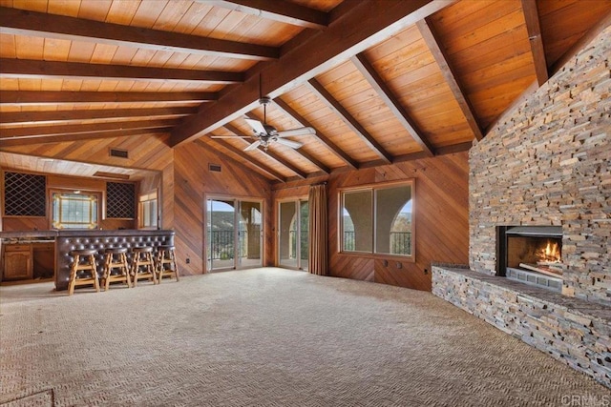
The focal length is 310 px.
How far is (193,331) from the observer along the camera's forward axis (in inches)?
136

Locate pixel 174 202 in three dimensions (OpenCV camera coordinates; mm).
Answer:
(-3103, -23, 7258)

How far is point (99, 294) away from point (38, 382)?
11.3ft

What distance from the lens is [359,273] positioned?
6.86 m

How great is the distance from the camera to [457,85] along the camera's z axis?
12.7ft

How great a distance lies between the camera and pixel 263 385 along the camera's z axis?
7.58ft

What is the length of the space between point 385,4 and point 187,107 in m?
4.26

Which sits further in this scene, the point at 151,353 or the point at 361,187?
the point at 361,187

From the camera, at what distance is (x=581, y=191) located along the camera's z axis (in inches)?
114

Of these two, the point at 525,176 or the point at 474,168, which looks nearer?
the point at 525,176

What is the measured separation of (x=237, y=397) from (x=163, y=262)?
5.04 metres

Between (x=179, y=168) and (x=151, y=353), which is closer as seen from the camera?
(x=151, y=353)

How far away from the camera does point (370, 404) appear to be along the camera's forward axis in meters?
2.07

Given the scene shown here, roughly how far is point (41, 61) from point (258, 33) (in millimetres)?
2409

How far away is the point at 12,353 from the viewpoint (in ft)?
9.43

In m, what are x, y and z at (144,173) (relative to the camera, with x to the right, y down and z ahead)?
(-4.07, -0.75, 7.77)

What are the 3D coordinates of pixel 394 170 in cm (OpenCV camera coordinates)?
(183, -68, 629)

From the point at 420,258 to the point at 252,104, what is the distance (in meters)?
4.09

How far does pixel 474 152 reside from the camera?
4.88m

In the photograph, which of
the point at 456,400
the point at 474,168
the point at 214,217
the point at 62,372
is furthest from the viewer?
the point at 214,217

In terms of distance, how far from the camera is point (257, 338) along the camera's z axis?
10.6ft

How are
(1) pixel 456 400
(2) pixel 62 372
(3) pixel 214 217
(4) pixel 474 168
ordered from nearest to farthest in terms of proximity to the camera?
(1) pixel 456 400
(2) pixel 62 372
(4) pixel 474 168
(3) pixel 214 217

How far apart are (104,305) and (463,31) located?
19.6ft
